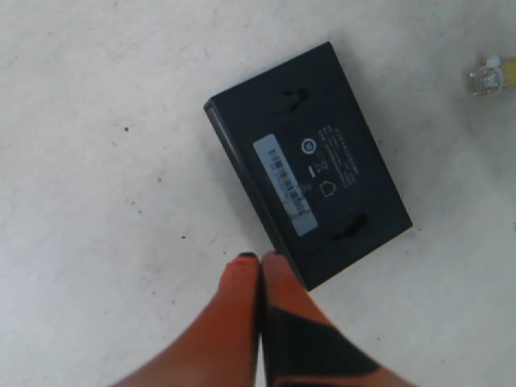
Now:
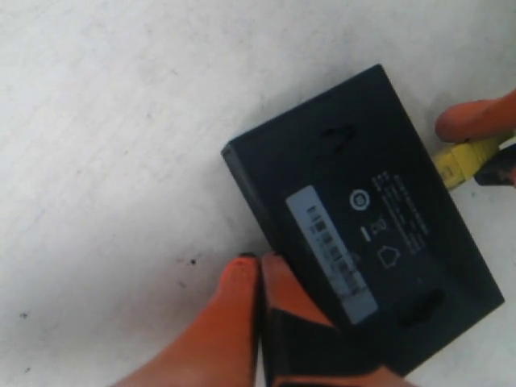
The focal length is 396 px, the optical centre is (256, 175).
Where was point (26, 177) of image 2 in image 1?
[10, 29]
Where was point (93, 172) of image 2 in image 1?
[62, 38]
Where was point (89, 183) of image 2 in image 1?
[57, 45]
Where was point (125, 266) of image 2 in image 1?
[72, 116]
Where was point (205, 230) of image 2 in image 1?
[142, 108]
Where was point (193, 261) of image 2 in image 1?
[126, 129]
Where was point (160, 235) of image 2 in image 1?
[105, 102]
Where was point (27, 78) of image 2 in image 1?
out of view
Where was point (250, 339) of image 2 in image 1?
on the gripper
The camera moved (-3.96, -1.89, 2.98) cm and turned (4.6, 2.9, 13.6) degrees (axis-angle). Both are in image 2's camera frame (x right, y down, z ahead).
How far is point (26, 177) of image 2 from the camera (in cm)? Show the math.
Match in image 1: (10, 29)
Lens distortion: small
With the camera's turn undone = (10, 29) rotated by (-4.6, -2.9, -13.6) degrees = (-38, 124)
Disparity in x = -38 - 26 = -64 px
Pixels from centre = -38 - 256 = -294 px
Depth = (focal length * move right - pixels from centre * move ahead) / disparity = (396 * (-3.96) - (-294) * 2.98) / (-64) = (-1568.16 - (-876.12)) / (-64) = -692.04 / (-64) = 10.8 cm
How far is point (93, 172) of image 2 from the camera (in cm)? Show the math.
Match in image 1: (62, 38)
Lens distortion: small
With the camera's turn undone = (62, 38) rotated by (-4.6, -2.9, -13.6) degrees = (17, 121)
Disparity in x = 17 - 93 = -76 px
Pixels from centre = 17 - 256 = -239 px
Depth = (focal length * move right - pixels from centre * move ahead) / disparity = (396 * (-3.96) - (-239) * 2.98) / (-76) = (-1568.16 - (-712.22)) / (-76) = -855.94 / (-76) = 11.3 cm
